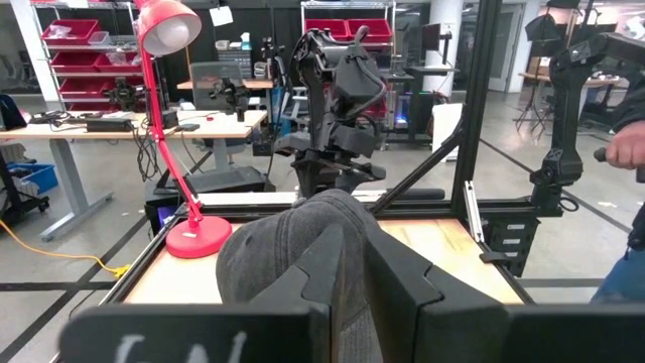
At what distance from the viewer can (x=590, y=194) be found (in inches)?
116.77

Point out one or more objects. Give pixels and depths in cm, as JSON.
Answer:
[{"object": "table stand work desks", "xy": [60, 126], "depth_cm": 208.1}]

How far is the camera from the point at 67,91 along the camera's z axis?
3570 millimetres

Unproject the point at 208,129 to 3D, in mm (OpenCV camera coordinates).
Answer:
(-717, -337, 1995)

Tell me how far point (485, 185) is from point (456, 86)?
4.682ft

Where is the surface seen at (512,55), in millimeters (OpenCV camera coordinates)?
(2877, -1976, 4966)

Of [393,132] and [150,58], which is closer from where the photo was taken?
[150,58]

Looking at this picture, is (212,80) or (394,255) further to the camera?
(212,80)

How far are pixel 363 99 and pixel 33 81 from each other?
541.5 cm

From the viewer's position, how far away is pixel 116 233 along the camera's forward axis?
240.0 cm

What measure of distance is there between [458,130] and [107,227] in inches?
104.34

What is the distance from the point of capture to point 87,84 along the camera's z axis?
3.610 metres

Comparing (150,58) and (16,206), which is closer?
(150,58)

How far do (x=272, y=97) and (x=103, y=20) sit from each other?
2244 millimetres

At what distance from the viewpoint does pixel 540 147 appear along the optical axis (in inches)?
153.15

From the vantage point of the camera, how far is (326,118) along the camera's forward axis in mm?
505

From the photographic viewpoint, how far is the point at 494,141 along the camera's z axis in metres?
4.102

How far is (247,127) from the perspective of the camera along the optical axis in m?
2.044
